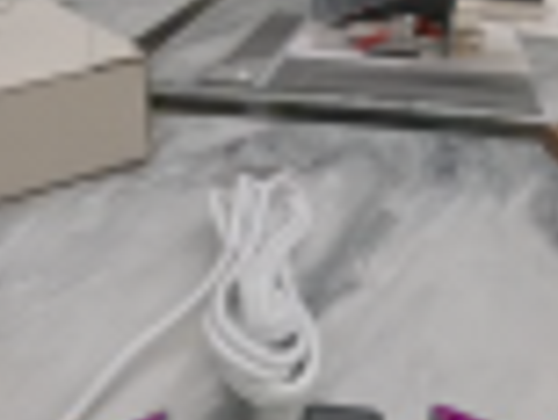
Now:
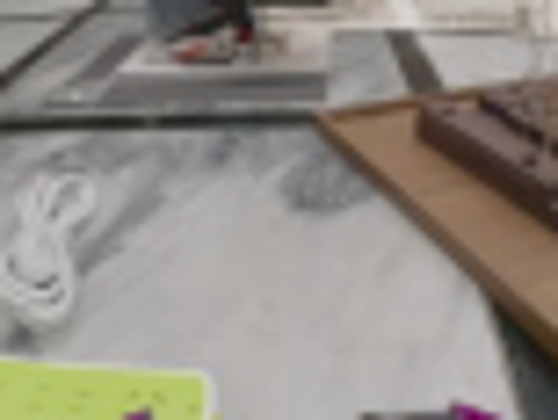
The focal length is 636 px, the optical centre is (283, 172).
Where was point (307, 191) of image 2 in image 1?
out of view
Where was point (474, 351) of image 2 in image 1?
out of view
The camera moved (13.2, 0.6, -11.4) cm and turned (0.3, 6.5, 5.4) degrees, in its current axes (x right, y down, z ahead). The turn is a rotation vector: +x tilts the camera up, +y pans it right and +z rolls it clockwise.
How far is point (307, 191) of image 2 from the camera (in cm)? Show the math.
Match in image 1: out of view, so can't triangulate
Estimated depth ≈ 54.9 cm
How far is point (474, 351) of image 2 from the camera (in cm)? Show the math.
Match in image 1: out of view, so can't triangulate
Estimated depth ≈ 36.6 cm
